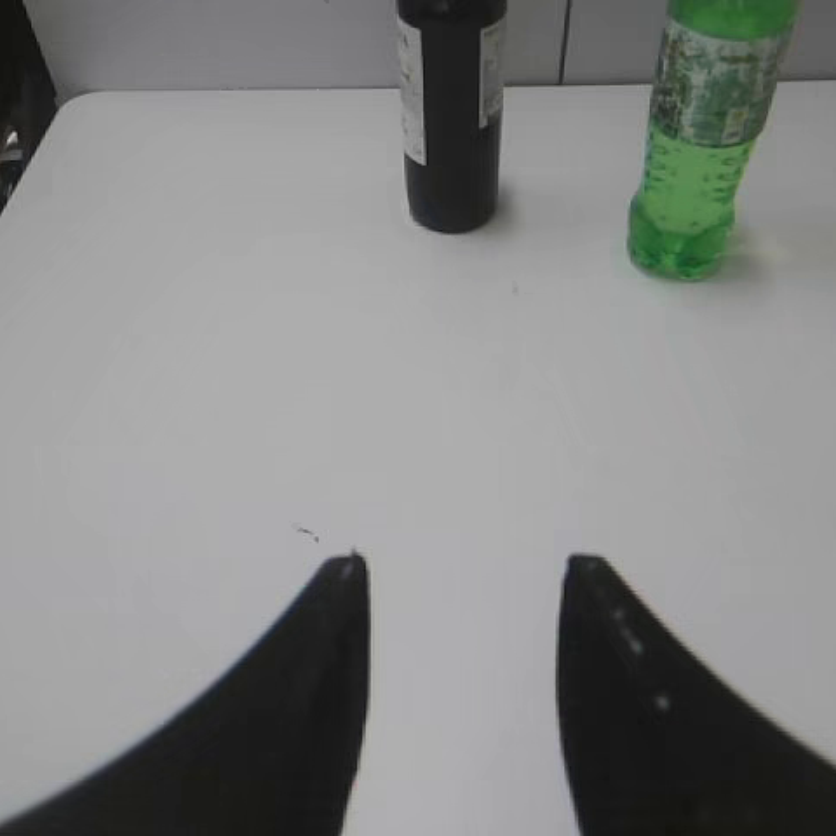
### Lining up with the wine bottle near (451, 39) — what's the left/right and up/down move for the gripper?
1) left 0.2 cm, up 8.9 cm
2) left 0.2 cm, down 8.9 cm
1

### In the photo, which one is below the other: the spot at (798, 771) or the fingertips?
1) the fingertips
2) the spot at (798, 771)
2

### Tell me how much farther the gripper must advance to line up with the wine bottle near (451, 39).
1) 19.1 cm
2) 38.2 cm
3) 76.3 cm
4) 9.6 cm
2

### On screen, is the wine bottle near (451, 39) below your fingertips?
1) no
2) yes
1

